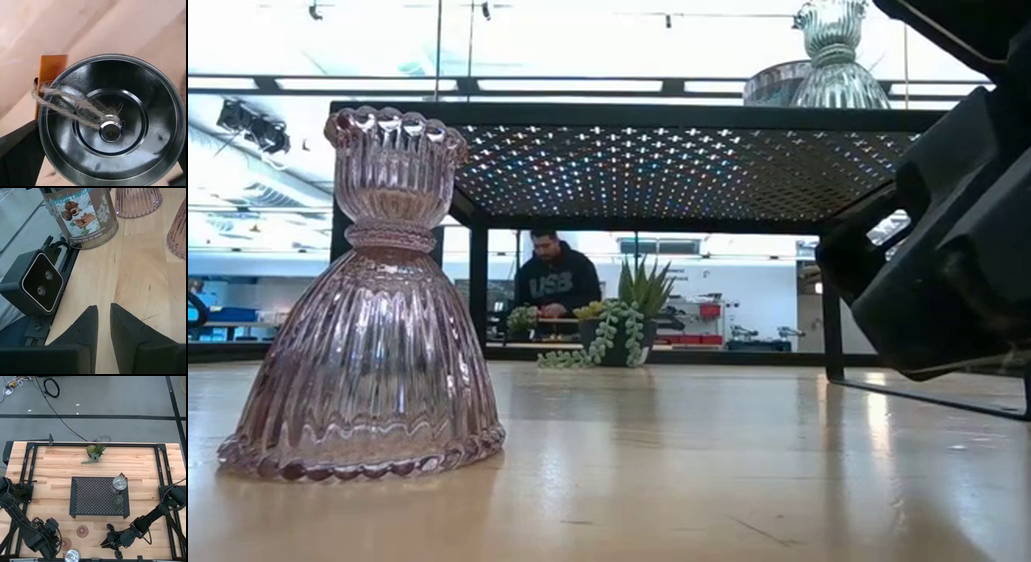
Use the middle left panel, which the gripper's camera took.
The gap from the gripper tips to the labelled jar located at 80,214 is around 12.4 cm.
